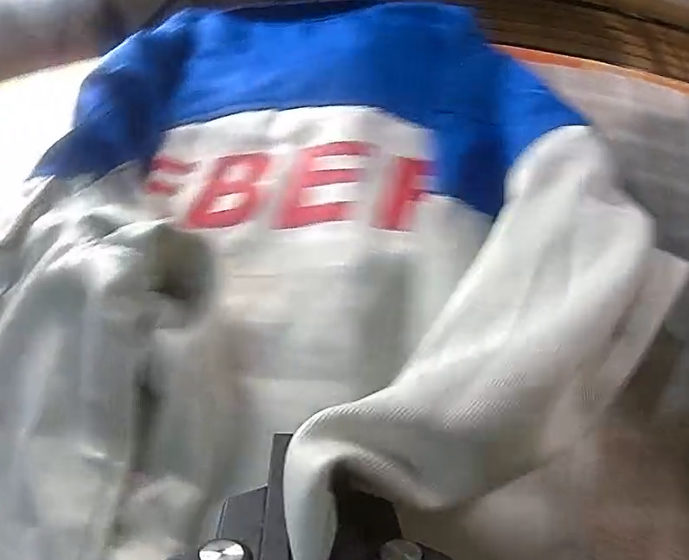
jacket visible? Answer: Yep.
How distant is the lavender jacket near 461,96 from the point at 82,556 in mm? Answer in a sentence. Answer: No lavender jacket in view, so I can't say.
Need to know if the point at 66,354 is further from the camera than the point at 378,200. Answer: Nope.
